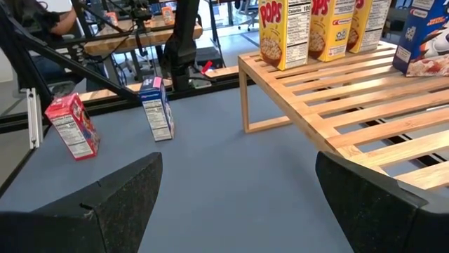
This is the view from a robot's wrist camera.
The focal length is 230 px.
Quick one: gripper-relative move to the blue cereal box at pixel x=421, y=56, all three components? Answer: About 22.0 cm to the right, 3.8 cm up and 17.8 cm forward.
If the end effector should aim straight at the yellow cereal box at pixel x=284, y=14, what in-plane move is needed? Answer: Correction is 6.7 cm to the right and 8.6 cm up.
sideways move needed to align with the small red cardboard cereal box at pixel x=66, y=113? Answer: Approximately 30.5 cm to the left.
